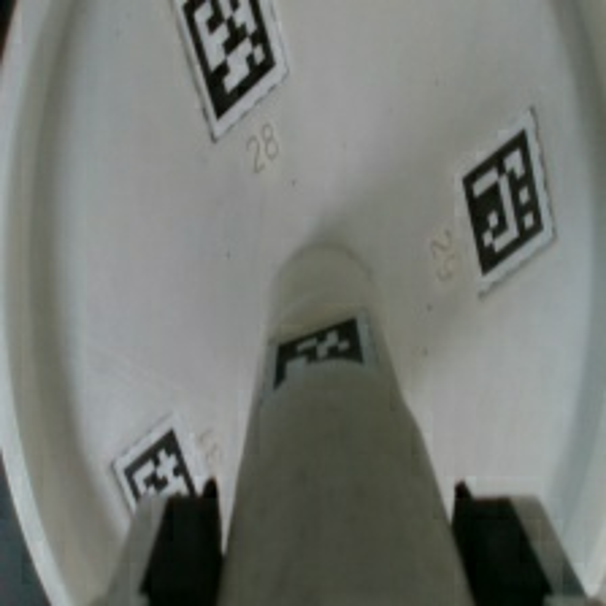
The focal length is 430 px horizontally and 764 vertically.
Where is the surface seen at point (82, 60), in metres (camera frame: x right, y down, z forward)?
(-0.065, -0.039, 0.125)

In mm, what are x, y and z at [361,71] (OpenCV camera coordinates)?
(16, -38, 127)

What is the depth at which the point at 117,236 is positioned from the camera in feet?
0.442

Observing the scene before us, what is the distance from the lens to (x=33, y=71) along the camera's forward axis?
115 mm

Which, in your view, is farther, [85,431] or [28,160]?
[85,431]

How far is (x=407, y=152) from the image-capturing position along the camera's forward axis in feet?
0.432

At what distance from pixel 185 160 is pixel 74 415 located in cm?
6.3

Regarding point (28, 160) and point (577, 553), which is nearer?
point (28, 160)

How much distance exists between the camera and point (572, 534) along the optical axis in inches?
5.87

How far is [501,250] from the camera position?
0.450 feet

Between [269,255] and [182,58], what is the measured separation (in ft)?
0.137

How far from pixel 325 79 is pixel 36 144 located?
0.085 meters

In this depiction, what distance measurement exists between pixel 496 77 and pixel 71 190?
5.12 inches

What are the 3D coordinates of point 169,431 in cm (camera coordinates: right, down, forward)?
(-4.7, 2.6, 14.7)

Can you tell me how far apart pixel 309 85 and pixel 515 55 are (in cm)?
6.1

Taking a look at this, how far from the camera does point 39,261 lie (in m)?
0.133

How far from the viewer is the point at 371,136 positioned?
0.429ft

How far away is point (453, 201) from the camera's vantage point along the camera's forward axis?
0.134m

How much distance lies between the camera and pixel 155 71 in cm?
12.7

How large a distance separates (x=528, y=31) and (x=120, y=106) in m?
0.121
